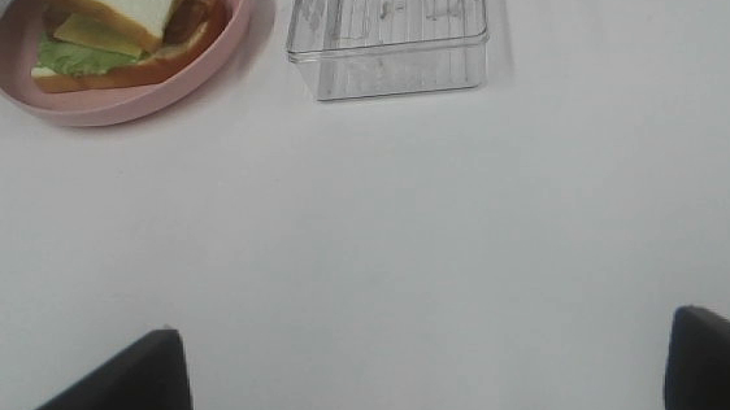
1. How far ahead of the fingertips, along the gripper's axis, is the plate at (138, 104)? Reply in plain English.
I'd say 340 millimetres.
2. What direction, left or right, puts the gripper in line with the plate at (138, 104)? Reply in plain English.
Going by the photo, left.
